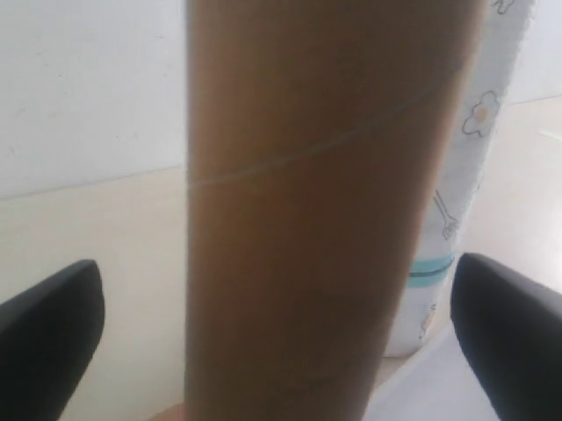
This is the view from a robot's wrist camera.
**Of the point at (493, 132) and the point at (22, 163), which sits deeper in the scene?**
Looks like the point at (22, 163).

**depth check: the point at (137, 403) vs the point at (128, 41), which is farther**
It's the point at (128, 41).

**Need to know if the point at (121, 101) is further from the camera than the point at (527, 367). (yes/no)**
Yes.

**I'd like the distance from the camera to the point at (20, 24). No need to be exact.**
The depth is 36 cm.

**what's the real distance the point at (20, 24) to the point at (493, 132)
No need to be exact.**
About 37 cm apart.

